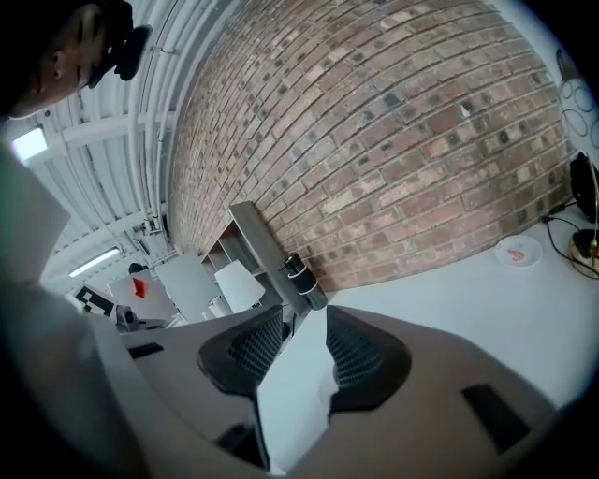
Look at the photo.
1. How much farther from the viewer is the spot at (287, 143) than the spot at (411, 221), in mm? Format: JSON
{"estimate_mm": 98}
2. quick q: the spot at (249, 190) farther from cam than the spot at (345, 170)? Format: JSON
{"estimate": true}
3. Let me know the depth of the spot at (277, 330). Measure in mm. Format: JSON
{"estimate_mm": 100}
